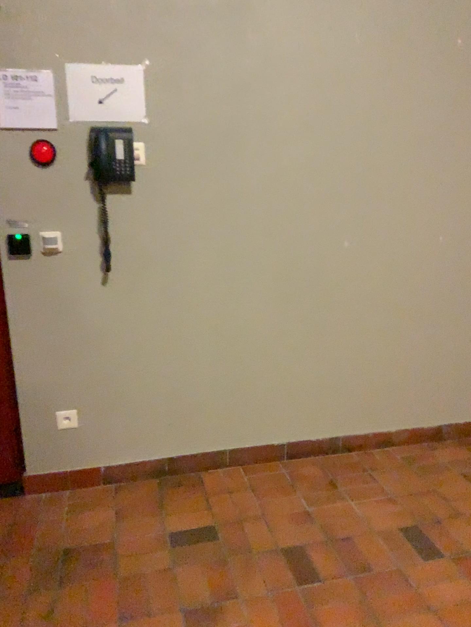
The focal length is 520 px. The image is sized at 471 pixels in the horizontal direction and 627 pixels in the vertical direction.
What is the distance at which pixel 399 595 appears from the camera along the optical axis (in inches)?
70.4

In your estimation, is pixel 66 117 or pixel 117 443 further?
pixel 117 443

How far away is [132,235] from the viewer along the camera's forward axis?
2.20 m

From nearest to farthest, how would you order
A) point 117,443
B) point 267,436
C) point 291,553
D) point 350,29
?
1. point 291,553
2. point 350,29
3. point 117,443
4. point 267,436

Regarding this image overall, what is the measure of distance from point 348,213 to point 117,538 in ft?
5.63

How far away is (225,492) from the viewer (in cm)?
235

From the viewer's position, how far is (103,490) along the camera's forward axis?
234 centimetres

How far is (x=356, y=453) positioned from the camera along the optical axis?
2.66 metres

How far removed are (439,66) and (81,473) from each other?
2478 millimetres

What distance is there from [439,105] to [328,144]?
57cm

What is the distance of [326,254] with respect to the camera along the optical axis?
243 cm

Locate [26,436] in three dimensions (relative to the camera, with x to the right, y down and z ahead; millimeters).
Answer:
(-927, 579, 2316)

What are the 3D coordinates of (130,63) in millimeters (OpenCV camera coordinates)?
(-409, -951, 2027)

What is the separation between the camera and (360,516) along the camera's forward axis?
2184 millimetres

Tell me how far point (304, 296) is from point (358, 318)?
318 mm

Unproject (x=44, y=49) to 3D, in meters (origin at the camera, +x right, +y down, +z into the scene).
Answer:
(-0.72, -0.97, 1.95)

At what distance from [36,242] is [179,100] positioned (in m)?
0.81

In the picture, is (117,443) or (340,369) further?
(340,369)

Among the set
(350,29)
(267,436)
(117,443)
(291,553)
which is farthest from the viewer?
(267,436)

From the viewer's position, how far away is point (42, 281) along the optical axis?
215 cm

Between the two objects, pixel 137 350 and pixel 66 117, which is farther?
pixel 137 350

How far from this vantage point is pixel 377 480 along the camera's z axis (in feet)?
8.02

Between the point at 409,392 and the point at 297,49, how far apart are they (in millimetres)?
1767
